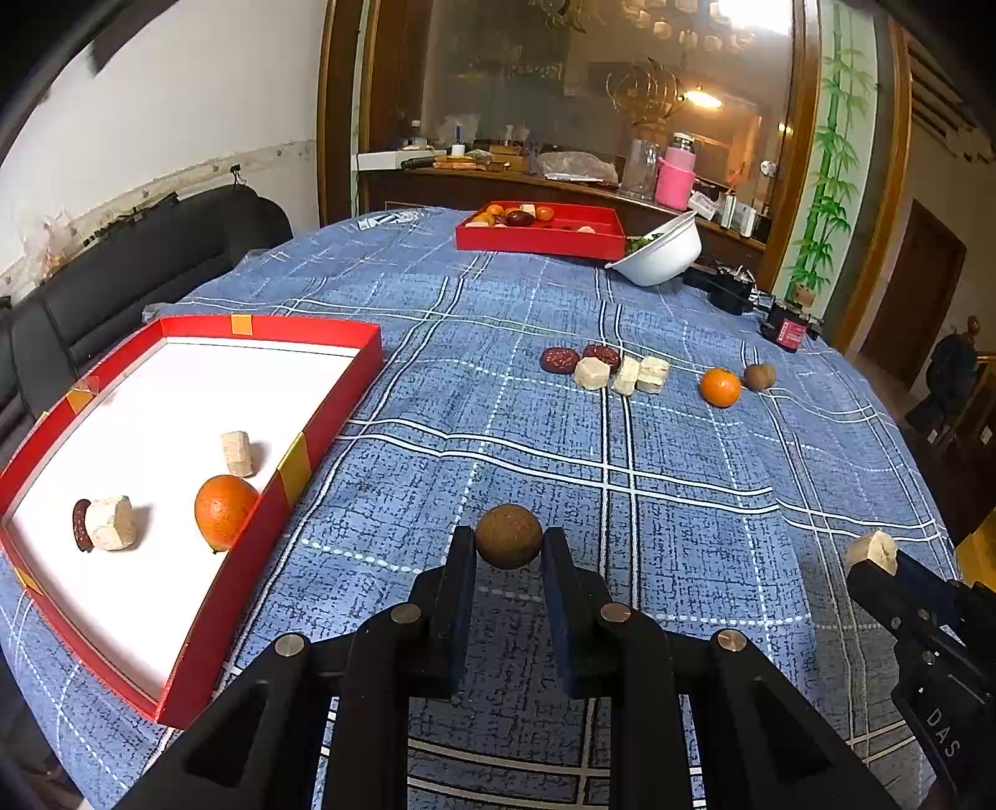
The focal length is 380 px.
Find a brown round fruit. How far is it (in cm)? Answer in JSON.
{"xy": [510, 533], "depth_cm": 11.2}
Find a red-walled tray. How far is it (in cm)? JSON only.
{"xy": [558, 237], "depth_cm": 45.9}
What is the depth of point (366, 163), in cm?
88.9
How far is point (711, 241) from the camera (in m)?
0.665
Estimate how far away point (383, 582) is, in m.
0.147
